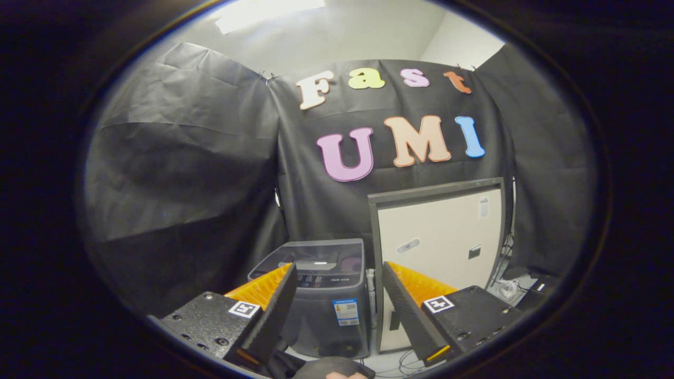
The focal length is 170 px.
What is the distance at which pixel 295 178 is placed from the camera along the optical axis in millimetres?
421

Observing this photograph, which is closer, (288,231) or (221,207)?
(221,207)

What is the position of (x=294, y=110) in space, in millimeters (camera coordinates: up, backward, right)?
(273, -409, -130)

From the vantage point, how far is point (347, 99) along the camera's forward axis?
1.265 feet

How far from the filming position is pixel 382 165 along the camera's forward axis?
0.396m

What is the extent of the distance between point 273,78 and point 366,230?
59.4 centimetres

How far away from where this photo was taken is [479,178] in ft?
1.117

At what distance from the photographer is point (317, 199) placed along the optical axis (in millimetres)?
417

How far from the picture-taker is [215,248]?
282 mm

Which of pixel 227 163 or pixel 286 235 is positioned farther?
pixel 286 235

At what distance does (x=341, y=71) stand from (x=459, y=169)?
0.445m

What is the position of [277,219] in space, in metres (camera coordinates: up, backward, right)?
(-0.068, -0.414, -0.161)

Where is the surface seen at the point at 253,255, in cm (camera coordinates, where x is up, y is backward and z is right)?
(-17.0, -36.9, -22.1)

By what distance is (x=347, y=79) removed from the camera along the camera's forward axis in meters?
0.373

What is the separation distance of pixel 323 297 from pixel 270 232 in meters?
0.299

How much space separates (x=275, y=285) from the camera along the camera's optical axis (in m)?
0.100

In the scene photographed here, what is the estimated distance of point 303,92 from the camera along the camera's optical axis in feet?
1.309

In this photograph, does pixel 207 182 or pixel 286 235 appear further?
pixel 286 235

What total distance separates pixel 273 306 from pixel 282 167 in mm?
400

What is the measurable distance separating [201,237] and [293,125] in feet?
1.264

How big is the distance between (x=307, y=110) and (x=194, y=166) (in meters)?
0.326
